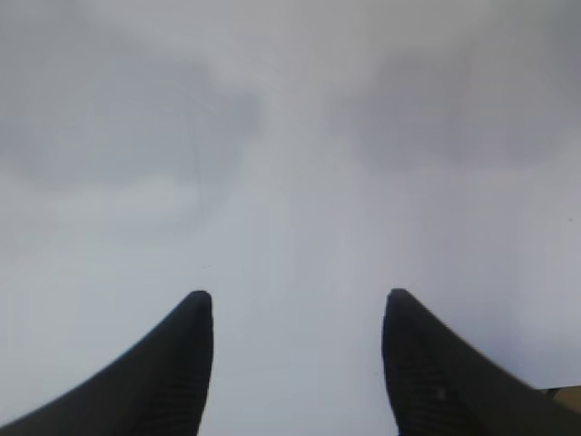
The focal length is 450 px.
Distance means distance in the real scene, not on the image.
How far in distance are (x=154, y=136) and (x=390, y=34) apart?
13.1 cm

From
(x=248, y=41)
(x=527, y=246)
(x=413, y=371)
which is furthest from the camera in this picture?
(x=527, y=246)

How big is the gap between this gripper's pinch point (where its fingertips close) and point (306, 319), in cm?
13.2

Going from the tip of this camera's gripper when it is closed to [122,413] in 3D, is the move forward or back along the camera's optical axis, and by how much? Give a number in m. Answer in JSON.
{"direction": "back", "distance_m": 0.055}

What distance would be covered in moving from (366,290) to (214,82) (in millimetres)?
138

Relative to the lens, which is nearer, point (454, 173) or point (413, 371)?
point (413, 371)

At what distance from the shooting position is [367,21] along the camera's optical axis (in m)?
0.23

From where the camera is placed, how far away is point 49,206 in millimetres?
227

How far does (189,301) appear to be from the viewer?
109 millimetres

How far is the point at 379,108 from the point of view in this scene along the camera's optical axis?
235 millimetres

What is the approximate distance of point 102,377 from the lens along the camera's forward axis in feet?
0.25

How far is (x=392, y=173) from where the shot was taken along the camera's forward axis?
24.1cm

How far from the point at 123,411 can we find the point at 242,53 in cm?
19.1

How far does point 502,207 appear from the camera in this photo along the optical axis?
249 millimetres

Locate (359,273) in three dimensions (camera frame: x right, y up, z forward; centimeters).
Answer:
(3.8, -3.9, 24.7)

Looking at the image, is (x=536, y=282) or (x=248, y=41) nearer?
(x=248, y=41)

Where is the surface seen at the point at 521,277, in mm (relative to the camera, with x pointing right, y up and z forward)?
(131, -42, 256)

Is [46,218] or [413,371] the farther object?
[46,218]

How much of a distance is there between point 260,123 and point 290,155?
0.02 metres

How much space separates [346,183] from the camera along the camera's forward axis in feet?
0.79

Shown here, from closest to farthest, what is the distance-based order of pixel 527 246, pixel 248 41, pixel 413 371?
pixel 413 371
pixel 248 41
pixel 527 246

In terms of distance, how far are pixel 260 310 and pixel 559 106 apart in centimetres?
19.6

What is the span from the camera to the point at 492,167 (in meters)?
0.24

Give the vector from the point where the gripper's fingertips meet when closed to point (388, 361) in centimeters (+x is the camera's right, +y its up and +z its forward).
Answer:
(2.3, -0.8, -0.7)

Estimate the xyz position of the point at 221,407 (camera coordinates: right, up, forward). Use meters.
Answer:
(-0.039, -0.113, 0.249)

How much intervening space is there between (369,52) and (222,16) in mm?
76

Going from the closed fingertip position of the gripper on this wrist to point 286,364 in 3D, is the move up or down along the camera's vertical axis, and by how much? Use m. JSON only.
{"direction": "down", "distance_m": 0.058}
